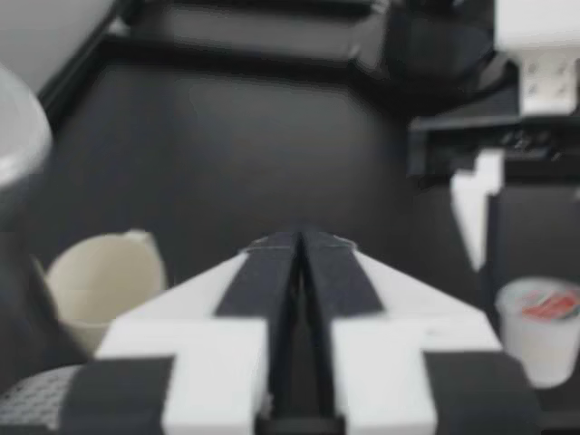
Which is farther away in this picture, pixel <59, 275> or pixel <150, 143>? Answer: Pixel <150, 143>.
Give an estimate of the distance between pixel <267, 43> and pixel <150, 143>. Answer: 0.208 metres.
how far is it pixel <167, 187> to pixel <314, 140> Answer: 0.156 metres.
From where this photo was taken, how far away is pixel <167, 187>? Answer: 0.555 metres.
What is the depth value of pixel <267, 43>? Answer: 0.706 metres.
